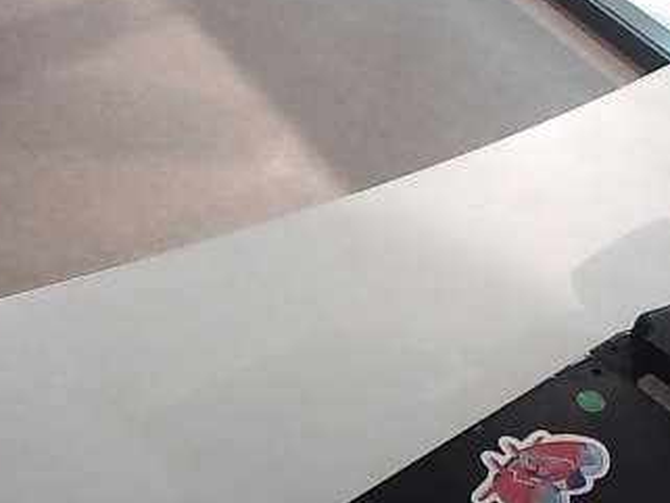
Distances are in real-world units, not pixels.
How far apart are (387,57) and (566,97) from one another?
346 millimetres

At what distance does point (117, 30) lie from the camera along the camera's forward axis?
1749 mm

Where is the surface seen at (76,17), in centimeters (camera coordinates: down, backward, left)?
(-41.8, -176.3, 46.0)

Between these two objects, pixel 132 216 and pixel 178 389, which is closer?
pixel 178 389

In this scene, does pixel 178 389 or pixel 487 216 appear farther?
pixel 487 216

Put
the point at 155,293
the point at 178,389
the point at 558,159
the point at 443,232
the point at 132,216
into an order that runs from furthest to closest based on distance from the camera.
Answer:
1. the point at 132,216
2. the point at 558,159
3. the point at 443,232
4. the point at 155,293
5. the point at 178,389

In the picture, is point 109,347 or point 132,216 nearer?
point 109,347

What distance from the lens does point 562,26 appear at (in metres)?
1.941

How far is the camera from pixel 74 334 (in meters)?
0.368

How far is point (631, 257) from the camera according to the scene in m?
0.430

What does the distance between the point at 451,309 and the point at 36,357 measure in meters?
0.163

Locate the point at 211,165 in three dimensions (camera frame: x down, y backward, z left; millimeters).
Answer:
(-134, -1514, 192)

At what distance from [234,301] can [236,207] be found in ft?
3.519

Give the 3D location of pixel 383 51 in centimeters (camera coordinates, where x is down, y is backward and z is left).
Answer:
(-38.0, -180.2, -9.2)

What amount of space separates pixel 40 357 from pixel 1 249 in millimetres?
1041

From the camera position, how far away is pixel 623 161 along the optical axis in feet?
1.582

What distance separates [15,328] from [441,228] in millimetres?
184

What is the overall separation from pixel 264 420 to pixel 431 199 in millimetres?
148

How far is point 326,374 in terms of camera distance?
36.6cm

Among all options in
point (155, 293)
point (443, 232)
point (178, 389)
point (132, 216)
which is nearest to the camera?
point (178, 389)

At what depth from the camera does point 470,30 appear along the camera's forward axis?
6.214 ft

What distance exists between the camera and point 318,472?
0.335 m

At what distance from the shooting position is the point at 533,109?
1.719 metres
